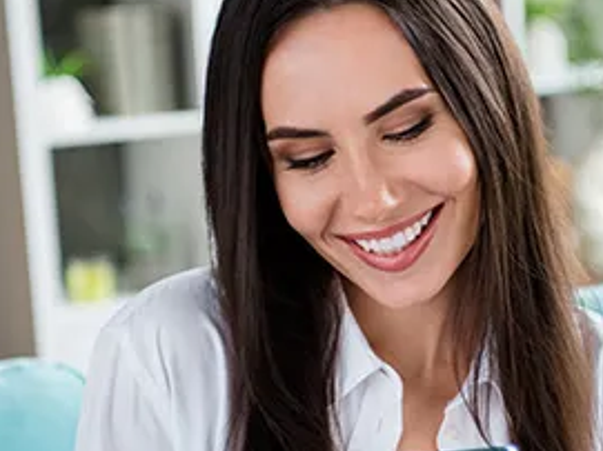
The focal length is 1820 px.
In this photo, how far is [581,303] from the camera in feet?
4.66

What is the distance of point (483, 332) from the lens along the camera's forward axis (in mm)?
1318

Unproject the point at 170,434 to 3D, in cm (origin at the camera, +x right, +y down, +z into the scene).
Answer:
(-9, 14, 124)

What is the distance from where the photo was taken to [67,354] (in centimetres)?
370

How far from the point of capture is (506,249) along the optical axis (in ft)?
4.16

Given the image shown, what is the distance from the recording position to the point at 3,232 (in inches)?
148

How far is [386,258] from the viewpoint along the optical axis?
1227 millimetres

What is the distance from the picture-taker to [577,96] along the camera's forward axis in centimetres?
442

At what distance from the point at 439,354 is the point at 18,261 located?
7.95 ft

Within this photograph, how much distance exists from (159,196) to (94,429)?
2804 mm

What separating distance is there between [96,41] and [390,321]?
2590 mm

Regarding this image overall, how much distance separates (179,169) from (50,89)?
0.38 m

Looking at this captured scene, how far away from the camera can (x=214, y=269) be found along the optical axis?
129 centimetres

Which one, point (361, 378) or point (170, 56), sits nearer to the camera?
point (361, 378)

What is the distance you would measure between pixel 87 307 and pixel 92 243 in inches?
19.1

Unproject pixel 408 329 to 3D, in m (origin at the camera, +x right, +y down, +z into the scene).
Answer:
(0.08, 0.08, 1.36)

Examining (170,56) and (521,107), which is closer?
(521,107)

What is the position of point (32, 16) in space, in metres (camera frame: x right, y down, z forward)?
(-0.51, -0.40, 3.58)

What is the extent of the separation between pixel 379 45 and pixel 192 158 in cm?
271

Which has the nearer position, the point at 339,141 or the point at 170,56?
the point at 339,141

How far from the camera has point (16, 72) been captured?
3.56m
